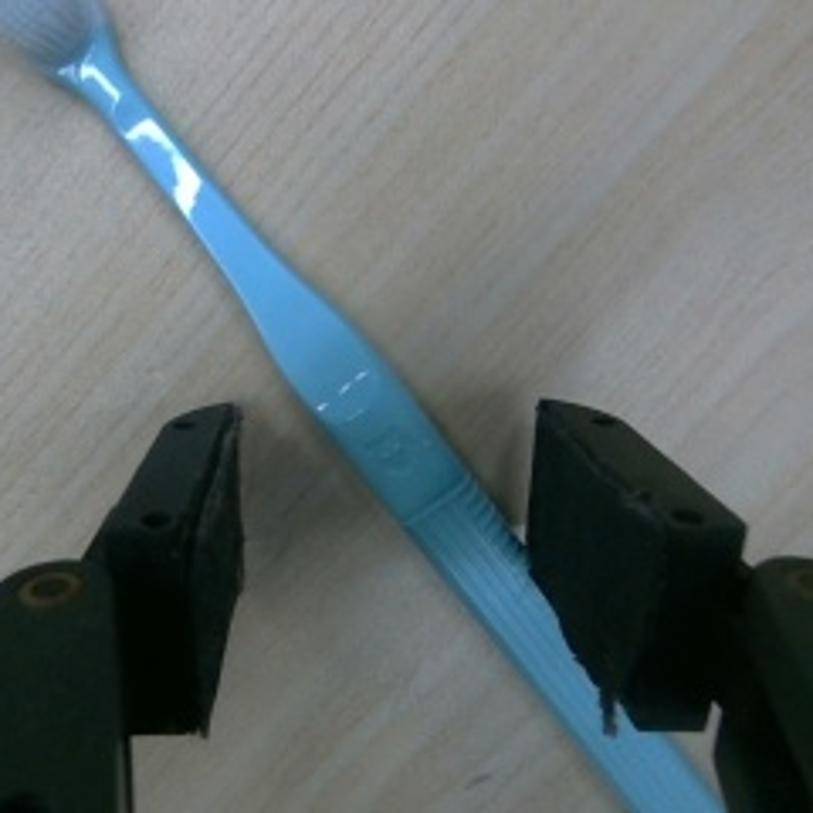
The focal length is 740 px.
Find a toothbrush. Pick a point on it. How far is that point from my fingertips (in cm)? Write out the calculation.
Where the fingertips would meet: pixel (391, 455), depth ≈ 11.4 cm
Toothbrush: pixel (350, 391), depth ≈ 10.8 cm
Forward = object depth − fingertip depth = 10.8 − 11.4 = -0.6 cm
Right of the fingertips ≈ -0.6 cm
Down from the fingertips ≈ -1.0 cm
Straight-line distance = √(forward² + right² + down²) = √((-0.6)² + (-0.6)² + (-1.0)²) = 1.3 cm
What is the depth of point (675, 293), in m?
0.110
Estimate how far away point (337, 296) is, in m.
0.107
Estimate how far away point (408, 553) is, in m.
0.116
